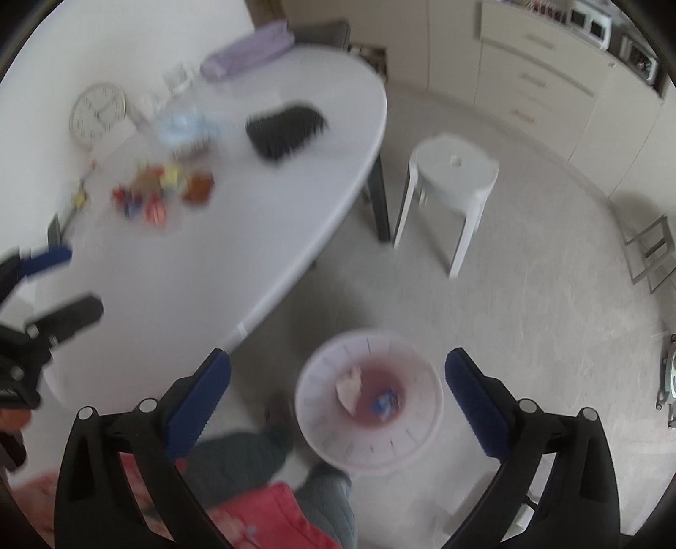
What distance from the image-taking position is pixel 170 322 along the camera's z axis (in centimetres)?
25.5

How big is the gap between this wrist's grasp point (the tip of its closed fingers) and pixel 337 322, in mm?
860

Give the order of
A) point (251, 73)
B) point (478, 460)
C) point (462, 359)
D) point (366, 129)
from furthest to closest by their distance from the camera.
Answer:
point (478, 460) > point (251, 73) > point (366, 129) > point (462, 359)

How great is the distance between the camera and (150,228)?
1.077ft

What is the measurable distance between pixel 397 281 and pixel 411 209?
36.3 cm

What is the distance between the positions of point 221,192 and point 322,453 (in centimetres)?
43.1

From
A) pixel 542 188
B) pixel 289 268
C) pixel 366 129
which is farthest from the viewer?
pixel 542 188

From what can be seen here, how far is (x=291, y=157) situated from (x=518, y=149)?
1632mm

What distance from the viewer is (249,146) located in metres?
0.356

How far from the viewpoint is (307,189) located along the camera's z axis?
294 millimetres

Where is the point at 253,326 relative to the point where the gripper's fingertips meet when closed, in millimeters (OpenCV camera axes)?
(-82, 10, 115)

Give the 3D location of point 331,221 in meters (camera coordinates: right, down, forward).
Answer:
(-0.005, -0.061, 0.270)

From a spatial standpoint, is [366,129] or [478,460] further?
[478,460]

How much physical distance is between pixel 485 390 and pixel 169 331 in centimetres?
30.0

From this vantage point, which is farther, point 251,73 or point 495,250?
point 495,250

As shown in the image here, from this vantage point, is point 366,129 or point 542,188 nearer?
point 366,129

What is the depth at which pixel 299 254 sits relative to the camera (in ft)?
0.850

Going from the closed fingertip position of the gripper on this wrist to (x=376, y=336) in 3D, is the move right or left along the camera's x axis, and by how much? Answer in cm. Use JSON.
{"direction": "right", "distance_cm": 6.7}

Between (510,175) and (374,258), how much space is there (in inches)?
37.46

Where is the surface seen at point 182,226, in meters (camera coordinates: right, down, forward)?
(-0.211, -0.072, 0.311)

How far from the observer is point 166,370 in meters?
0.232

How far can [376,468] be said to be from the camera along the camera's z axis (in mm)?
344

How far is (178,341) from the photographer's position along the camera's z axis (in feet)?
0.799

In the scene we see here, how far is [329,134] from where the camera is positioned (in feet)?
1.094

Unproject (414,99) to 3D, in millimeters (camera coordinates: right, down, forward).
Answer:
(570, -1311, 1520)

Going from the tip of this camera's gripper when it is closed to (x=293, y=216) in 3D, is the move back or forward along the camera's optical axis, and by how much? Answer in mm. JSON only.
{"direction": "forward", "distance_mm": 151}

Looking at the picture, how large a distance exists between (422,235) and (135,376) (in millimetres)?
1085
